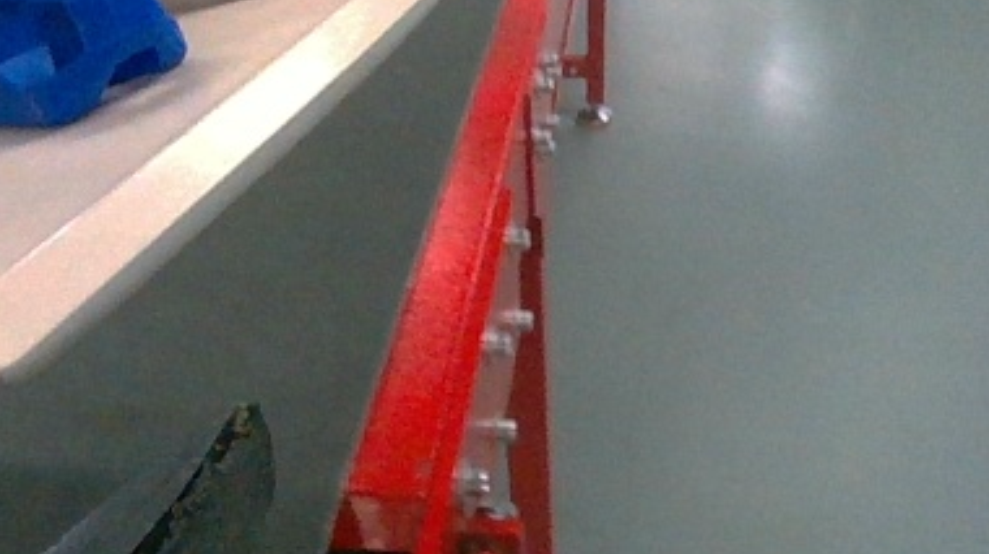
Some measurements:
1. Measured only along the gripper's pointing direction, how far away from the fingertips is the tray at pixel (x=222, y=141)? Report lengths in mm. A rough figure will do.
~120 mm
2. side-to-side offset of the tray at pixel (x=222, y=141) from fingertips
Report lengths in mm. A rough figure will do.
85 mm left
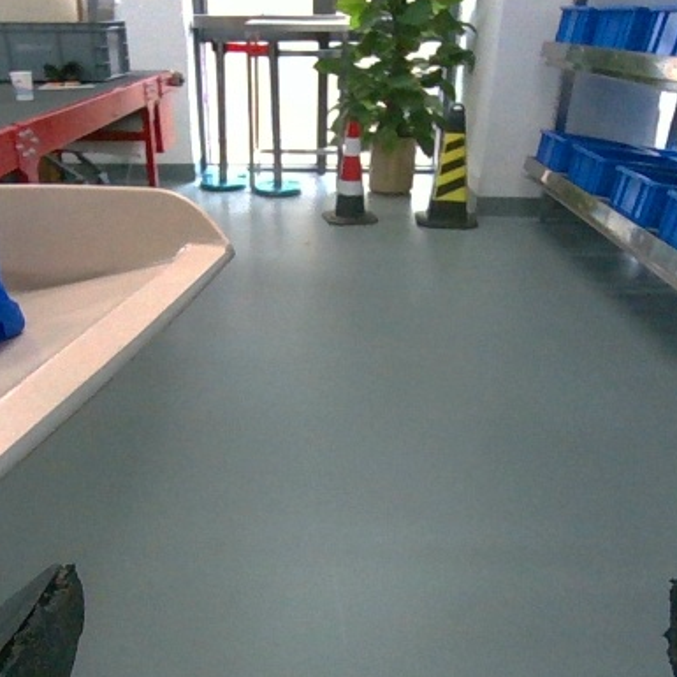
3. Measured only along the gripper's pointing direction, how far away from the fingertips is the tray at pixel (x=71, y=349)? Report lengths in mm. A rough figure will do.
~141 mm
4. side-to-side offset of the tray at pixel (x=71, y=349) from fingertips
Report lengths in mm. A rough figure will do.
87 mm left
